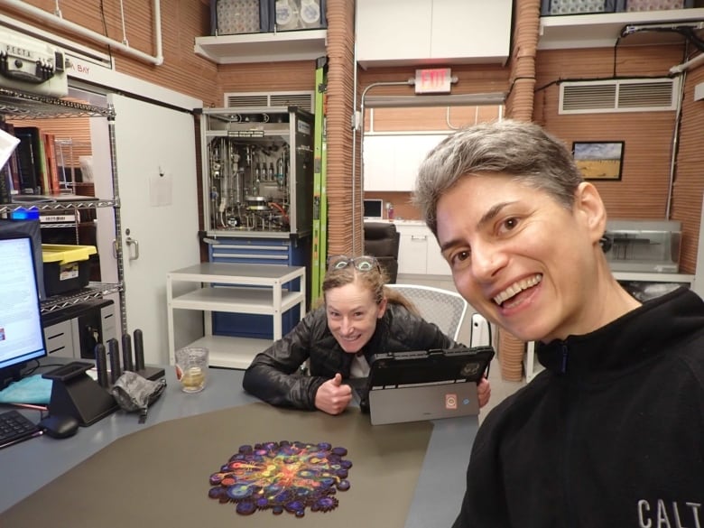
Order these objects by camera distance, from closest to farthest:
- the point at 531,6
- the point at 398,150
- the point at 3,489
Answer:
the point at 3,489
the point at 531,6
the point at 398,150

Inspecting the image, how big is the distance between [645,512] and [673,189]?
355 cm

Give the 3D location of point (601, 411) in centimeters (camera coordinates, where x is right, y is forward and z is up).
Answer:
(33, 64, -19)

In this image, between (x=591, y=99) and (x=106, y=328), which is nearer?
(x=106, y=328)

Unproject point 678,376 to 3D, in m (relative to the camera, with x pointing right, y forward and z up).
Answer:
(0.39, 0.58, -0.13)

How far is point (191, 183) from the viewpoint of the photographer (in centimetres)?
358

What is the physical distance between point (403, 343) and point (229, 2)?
3061 millimetres

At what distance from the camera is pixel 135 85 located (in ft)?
9.70

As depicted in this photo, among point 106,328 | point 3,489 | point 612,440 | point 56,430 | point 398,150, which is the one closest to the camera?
point 612,440

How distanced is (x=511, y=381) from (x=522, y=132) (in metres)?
3.02

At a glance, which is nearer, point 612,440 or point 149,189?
point 612,440

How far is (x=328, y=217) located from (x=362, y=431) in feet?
7.63

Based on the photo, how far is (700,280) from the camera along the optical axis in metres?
2.79

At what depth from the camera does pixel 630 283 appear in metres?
3.20

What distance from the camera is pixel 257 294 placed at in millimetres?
3301

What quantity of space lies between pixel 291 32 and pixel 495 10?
140 cm

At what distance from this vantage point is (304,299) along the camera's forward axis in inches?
135

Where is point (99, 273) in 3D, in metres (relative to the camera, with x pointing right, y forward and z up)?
(-1.50, 2.87, -0.05)

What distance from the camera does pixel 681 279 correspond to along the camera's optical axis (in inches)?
122

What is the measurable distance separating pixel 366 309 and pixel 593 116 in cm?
284

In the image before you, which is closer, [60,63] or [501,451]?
[501,451]

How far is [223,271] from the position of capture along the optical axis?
3195 millimetres

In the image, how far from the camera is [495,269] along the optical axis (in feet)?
2.20
